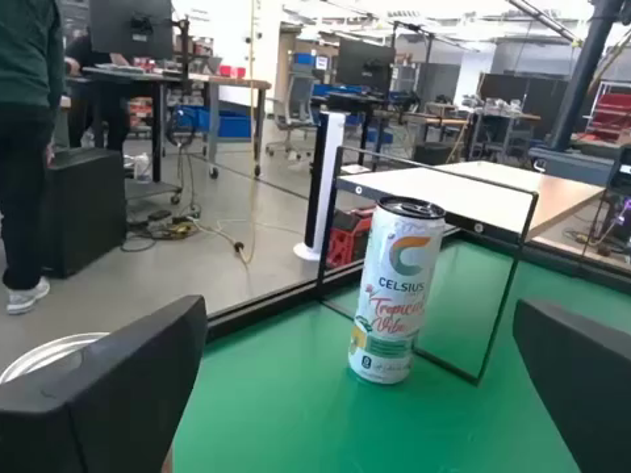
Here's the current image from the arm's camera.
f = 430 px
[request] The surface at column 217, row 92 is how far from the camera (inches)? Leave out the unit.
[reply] 130.6
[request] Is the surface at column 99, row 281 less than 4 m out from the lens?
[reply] yes
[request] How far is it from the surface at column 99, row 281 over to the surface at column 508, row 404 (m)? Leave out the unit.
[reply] 2.088
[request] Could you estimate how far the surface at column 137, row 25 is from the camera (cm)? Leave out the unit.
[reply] 244.5
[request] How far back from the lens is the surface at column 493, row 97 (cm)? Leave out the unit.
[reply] 382.9
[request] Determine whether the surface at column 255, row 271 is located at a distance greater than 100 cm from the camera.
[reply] yes
